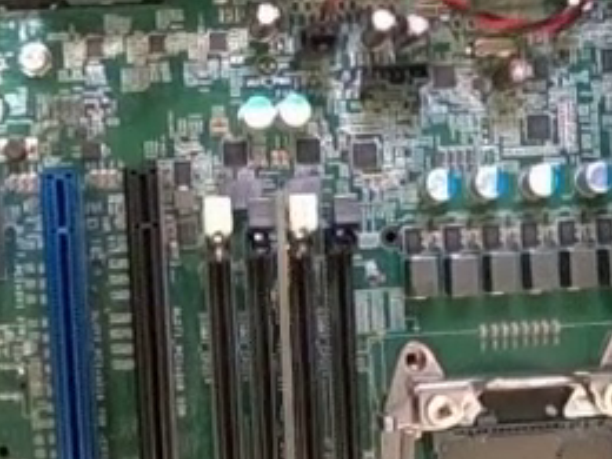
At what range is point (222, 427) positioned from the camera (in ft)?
0.78

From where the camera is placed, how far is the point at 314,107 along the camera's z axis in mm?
246

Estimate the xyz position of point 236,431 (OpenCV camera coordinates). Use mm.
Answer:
(-18, 52, 237)

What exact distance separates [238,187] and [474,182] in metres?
0.06

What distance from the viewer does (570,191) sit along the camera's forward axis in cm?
25.4

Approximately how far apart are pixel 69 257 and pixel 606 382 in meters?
0.14

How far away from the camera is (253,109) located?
0.23 metres

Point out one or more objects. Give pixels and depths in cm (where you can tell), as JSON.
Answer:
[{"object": "white latch", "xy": [300, 215], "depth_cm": 22.5}, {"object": "ram", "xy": [295, 370]}]

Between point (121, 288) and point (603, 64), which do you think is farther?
point (603, 64)

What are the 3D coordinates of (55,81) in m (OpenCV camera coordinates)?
(-0.065, -0.038, 0.237)

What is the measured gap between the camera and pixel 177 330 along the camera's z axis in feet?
0.78

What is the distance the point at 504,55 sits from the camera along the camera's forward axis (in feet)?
0.83

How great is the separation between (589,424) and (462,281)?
0.05m

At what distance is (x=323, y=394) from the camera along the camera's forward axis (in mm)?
238

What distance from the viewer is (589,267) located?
0.809 feet
